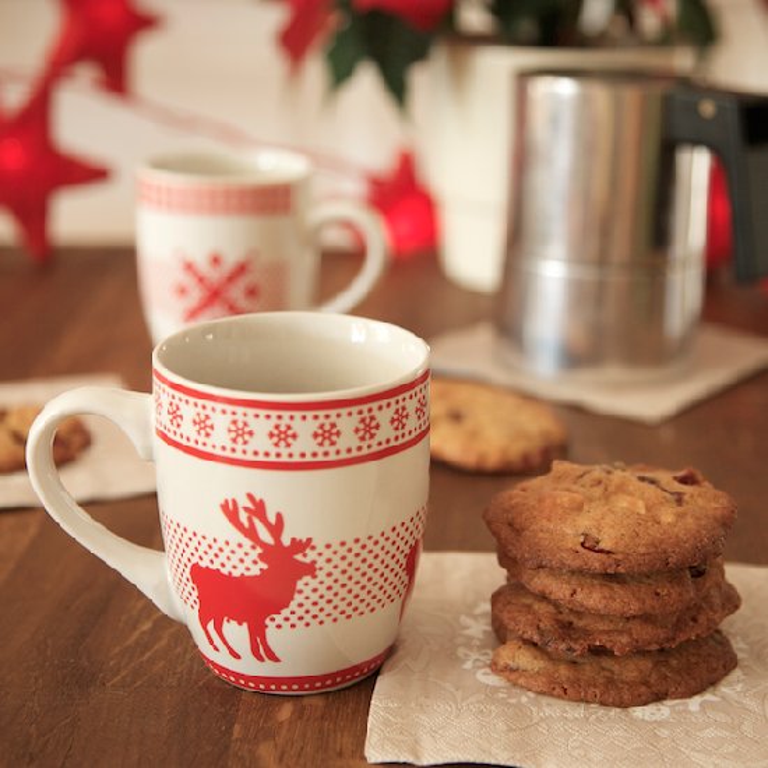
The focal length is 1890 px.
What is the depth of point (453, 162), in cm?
98.7
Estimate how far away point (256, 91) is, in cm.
113.8
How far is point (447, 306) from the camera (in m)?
0.981
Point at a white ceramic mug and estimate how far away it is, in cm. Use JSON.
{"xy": [272, 490], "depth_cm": 55.3}
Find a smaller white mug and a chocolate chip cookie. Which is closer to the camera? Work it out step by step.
Smaller white mug: at (238, 239), depth ≈ 80.1 cm
Chocolate chip cookie: at (612, 520), depth ≈ 57.7 cm
Compare the depths: 57.7 < 80.1
Closer to the camera: chocolate chip cookie
